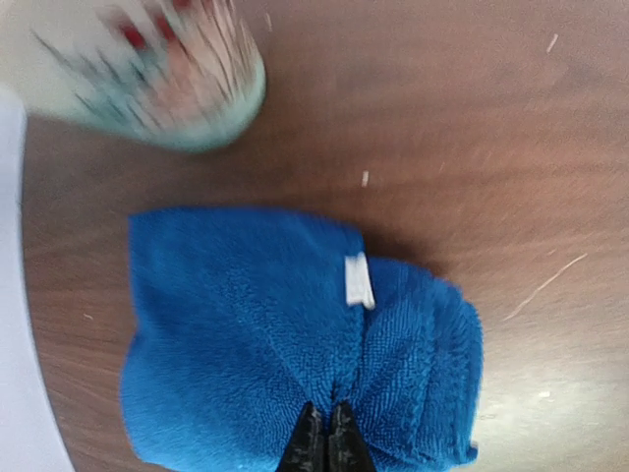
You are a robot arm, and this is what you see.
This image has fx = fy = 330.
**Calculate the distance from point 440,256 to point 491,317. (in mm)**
about 41 millimetres

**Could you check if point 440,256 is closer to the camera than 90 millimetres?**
no

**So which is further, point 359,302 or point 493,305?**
point 493,305

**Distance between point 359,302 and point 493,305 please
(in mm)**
about 75 millimetres

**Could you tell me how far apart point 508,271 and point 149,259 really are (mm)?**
about 181 millimetres

